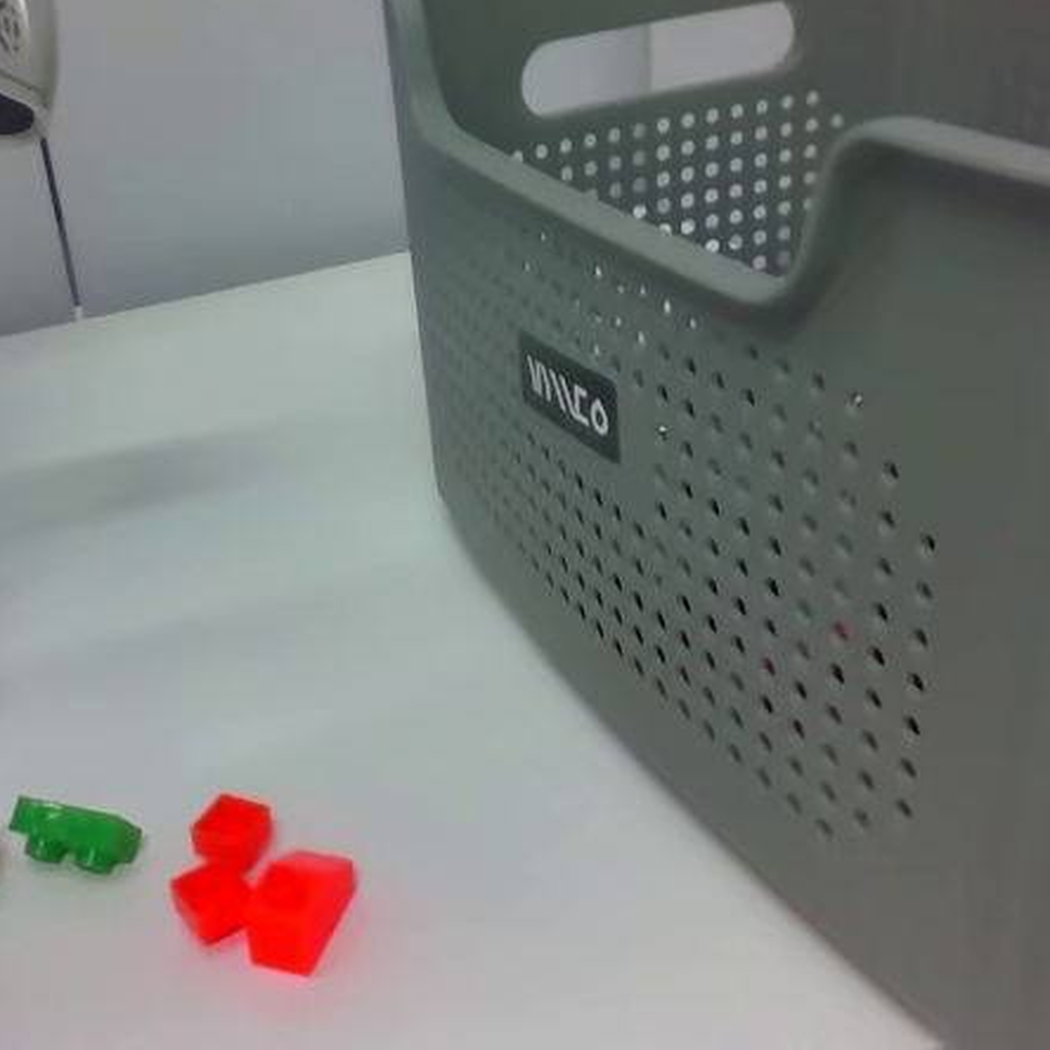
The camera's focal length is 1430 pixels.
Can you see whether the red block at x=299, y=902 or the grey perforated storage bin at x=793, y=523 is farther from the camera? -> The red block is deeper.
Grasp planning: width of the red block at x=299, y=902, in m? -> About 0.021 m.
From the camera, how far is the green block at x=100, y=838, in m? -> The camera is 0.376 m from the green block at x=100, y=838.
